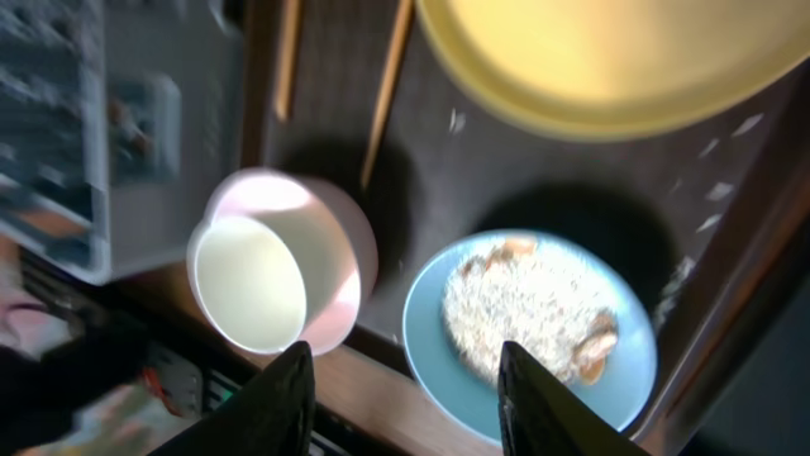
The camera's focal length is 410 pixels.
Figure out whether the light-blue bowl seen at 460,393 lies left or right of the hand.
It's right for the light-blue bowl seen at 460,393.

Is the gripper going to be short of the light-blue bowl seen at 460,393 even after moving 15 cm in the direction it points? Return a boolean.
False

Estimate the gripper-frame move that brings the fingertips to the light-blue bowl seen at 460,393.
You'd move 3.4 cm to the right, 12.0 cm down and 10.9 cm forward.

